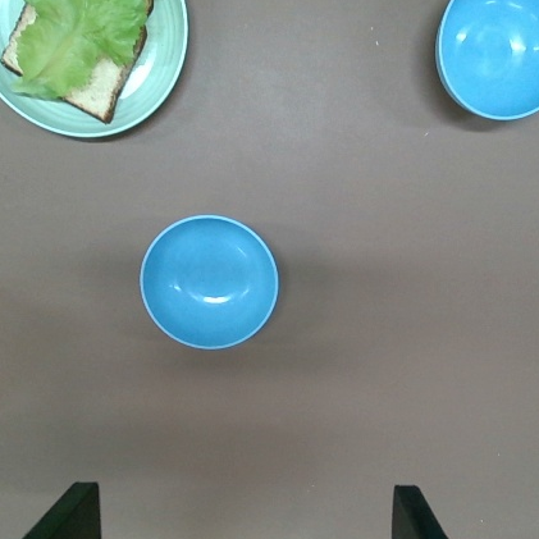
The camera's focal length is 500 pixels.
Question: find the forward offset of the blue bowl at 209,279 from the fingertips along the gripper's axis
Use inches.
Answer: Around 14.6 inches

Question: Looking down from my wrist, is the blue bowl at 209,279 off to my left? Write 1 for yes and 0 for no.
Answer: 1

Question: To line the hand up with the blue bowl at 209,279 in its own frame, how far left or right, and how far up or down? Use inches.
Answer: Left by 2.6 inches / up by 2.3 inches

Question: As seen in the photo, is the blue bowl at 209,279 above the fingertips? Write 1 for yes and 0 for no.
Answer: 1

